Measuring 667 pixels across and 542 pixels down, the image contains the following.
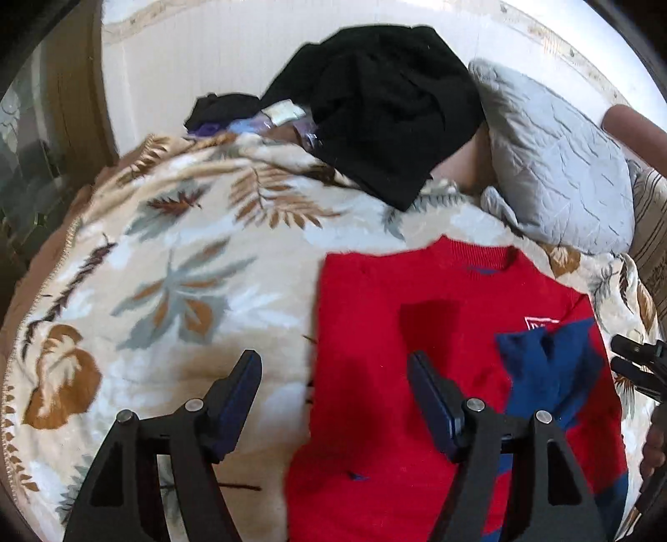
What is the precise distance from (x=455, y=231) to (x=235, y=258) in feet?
0.946

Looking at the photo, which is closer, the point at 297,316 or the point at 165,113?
the point at 297,316

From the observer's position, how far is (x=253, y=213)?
296 millimetres

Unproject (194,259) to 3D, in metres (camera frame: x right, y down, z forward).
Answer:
(-0.148, -0.030, 0.245)

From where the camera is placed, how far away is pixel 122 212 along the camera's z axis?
30.1 cm

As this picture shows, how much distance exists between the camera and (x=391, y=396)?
0.509ft

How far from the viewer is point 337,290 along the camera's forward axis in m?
0.213

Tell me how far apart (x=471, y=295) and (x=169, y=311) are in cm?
30.1

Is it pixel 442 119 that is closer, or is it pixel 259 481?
pixel 259 481

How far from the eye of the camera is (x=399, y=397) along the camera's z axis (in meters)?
0.155

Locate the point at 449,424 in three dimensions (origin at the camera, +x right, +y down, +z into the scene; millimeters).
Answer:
(37, 43, 66)

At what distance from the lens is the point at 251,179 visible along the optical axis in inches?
13.11

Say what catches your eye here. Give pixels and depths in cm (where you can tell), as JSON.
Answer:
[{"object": "white wall", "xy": [200, 53]}, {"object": "leaf-patterned blanket", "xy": [174, 292], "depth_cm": 21.9}, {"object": "grey quilted pillow", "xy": [555, 174]}]

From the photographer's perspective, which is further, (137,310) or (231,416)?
(137,310)

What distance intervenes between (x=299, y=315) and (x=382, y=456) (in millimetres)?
131

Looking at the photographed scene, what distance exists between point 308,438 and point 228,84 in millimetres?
893

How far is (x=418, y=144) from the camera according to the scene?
1.169 feet

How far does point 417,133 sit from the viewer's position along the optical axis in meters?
0.345
